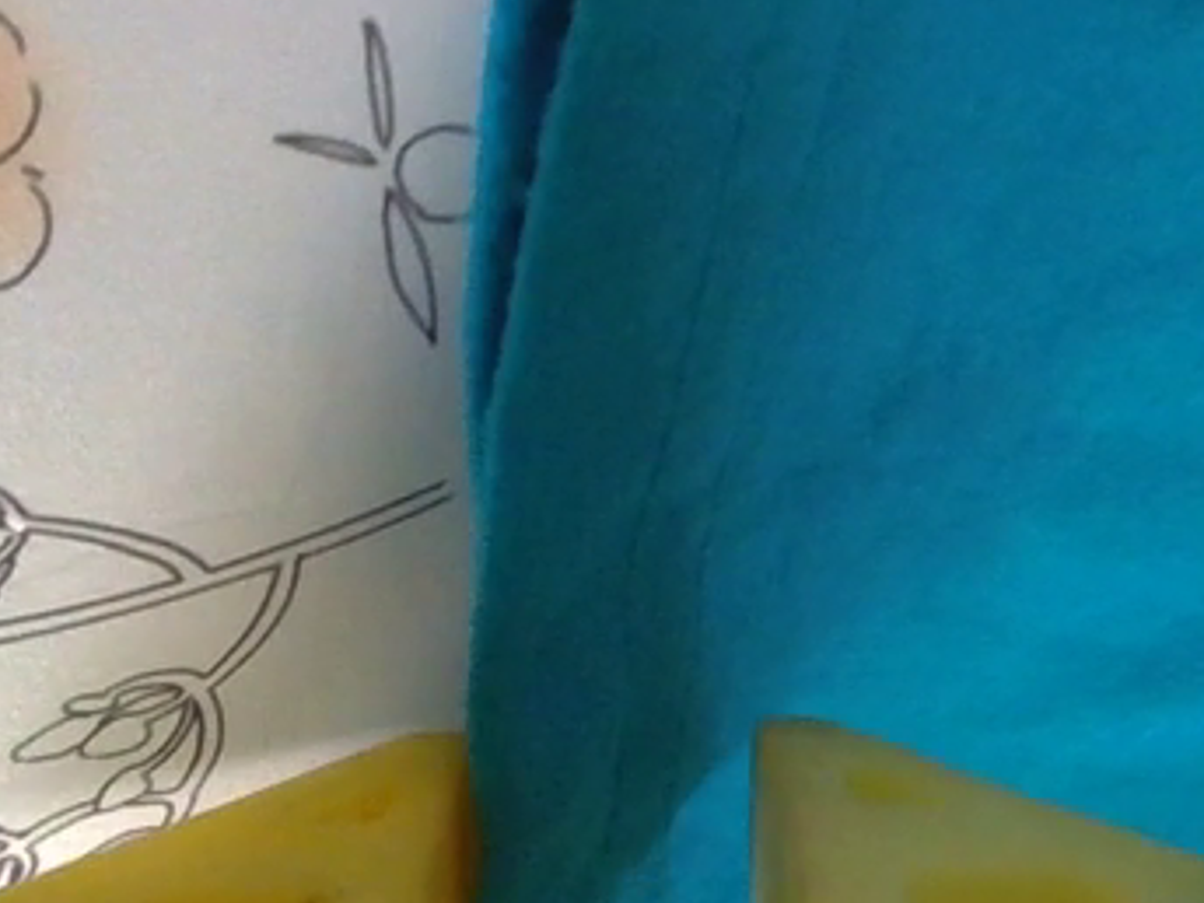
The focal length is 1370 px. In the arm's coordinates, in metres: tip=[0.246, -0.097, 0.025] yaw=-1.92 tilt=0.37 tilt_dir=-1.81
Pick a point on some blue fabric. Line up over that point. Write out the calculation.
Blue fabric: at (1090, 260)
Where the gripper would land: (583, 730)
Offset right in the image ≈ 0.041 m
Offset up in the image ≈ 0.030 m
Image right, in the arm's axes = (cos(yaw), sin(yaw)) = (cos(-1.92), sin(-1.92)) = (-0.342, -0.940)
Image up, in the arm's axes = (-sin(yaw), cos(yaw)) = (0.940, -0.342)
Move = offset right · image right + offset up · image up = 0.041 · (-0.342, -0.940) + 0.030 · (0.940, -0.342) = (0.014, -0.049) m
Goal = tip + move = (0.246, -0.097) + (0.014, -0.049) = (0.260, -0.146) m
Distance to move = √(0.014² + (-0.049)²) = 0.051 m
Lined up to begin with (within 0.02 m)? 0.051 ≥ 0.02, so no
